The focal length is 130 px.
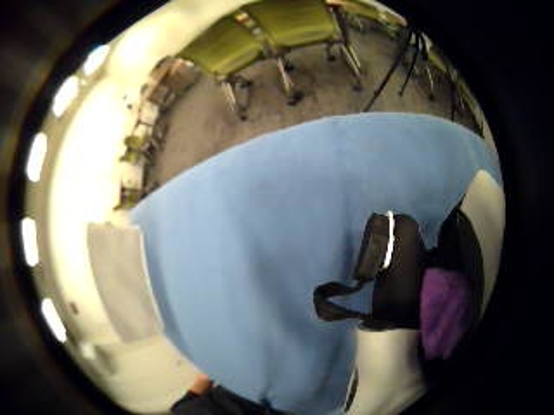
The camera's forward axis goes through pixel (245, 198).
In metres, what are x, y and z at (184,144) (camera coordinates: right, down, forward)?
(-0.856, -0.757, 1.678)

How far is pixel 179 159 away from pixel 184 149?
16.1cm

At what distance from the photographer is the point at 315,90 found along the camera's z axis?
0.761 m

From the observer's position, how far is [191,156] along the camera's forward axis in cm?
151.9

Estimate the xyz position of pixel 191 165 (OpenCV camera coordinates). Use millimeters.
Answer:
(-646, -398, 1487)

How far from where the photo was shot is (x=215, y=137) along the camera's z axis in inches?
51.62

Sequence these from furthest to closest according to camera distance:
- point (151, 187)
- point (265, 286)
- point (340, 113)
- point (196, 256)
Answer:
point (151, 187) > point (340, 113) > point (196, 256) > point (265, 286)

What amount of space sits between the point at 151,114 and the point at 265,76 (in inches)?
125.27

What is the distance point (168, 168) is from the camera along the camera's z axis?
6.030ft

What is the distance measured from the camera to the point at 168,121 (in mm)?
2330

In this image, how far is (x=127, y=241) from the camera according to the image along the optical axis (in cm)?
24.9

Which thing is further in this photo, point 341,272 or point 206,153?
point 206,153

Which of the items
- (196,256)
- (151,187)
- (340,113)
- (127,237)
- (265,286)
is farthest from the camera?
(151,187)

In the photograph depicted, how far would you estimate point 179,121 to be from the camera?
1987 mm

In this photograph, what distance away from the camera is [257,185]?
122mm

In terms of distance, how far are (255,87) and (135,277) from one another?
164.2 centimetres

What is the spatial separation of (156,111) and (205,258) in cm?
423.3

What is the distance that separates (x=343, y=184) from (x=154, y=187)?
253.1 cm

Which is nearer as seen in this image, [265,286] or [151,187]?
[265,286]

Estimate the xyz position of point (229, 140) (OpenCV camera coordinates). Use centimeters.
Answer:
(-15.7, -54.0, 118.4)

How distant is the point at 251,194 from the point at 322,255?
3.09 inches

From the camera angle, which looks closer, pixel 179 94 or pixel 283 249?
pixel 283 249

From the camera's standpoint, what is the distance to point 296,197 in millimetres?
101
